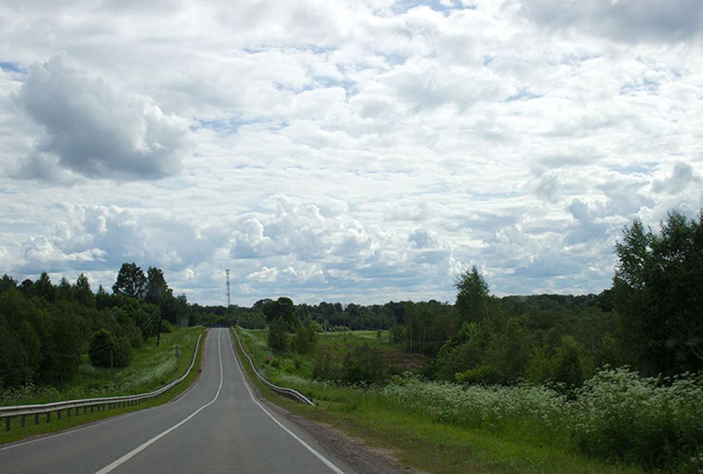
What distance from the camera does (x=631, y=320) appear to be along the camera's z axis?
46062 mm

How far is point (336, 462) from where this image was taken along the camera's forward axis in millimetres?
11961

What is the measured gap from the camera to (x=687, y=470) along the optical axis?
10289 millimetres

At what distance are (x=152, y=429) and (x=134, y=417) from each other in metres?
7.94

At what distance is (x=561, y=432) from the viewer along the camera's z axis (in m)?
14.5

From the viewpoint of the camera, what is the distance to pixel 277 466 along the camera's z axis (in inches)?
431

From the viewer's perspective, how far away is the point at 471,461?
39.4 feet

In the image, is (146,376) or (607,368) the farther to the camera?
(146,376)

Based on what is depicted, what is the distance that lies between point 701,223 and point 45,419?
4503 centimetres

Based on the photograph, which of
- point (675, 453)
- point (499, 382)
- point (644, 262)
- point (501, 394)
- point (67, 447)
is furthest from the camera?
point (499, 382)

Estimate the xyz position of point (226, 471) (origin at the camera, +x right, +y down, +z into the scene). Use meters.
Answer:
(-2.08, 3.91, 10.30)

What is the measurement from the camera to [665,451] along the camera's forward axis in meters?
11.3

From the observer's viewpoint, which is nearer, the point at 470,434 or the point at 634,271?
the point at 470,434

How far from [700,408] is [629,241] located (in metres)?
40.4

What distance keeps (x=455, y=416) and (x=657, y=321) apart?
30962 mm

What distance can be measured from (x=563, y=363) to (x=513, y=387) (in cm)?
3710

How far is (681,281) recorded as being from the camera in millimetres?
44125

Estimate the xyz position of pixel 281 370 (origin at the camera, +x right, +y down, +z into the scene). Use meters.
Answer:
(-8.83, 16.72, 77.56)

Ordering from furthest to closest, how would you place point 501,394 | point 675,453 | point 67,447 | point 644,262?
point 644,262 → point 501,394 → point 67,447 → point 675,453

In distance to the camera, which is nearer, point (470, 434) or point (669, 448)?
point (669, 448)

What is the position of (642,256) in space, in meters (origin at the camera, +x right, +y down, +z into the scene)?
(22.33, 1.47, 47.34)

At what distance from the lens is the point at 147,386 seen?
5750cm

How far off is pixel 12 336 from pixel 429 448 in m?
74.7
